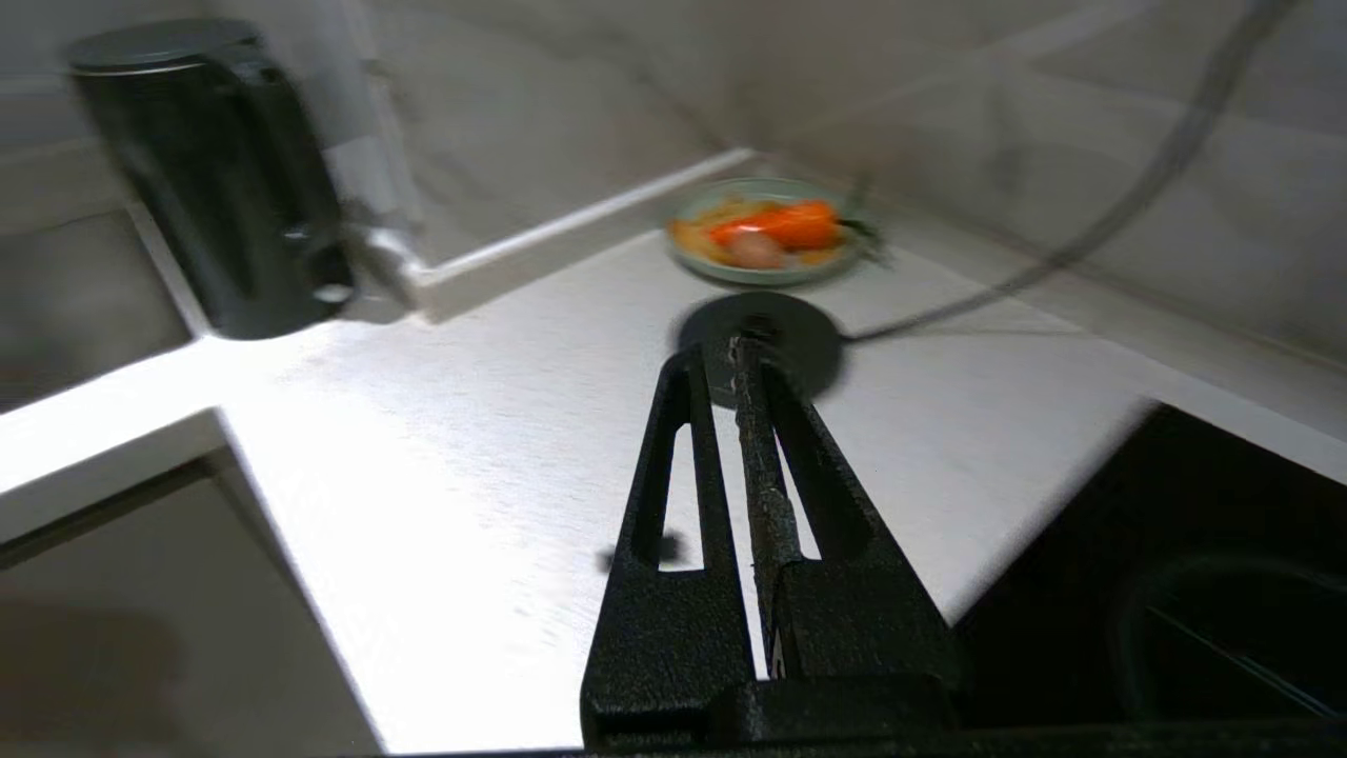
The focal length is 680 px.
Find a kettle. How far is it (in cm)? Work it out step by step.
Position in the image: (215, 174)
Endpoints: (146, 209), (311, 123)
Apparent size = √((311 − 146)² + (209 − 123)²) = 186 px
Actual size ≈ 14.4 cm
Distance from the camera = focal length × actual size / apparent size = 680 × 14.4 / 186 = 52.6 cm
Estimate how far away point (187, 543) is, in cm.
50.7
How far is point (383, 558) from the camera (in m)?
0.420
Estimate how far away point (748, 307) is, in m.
0.599
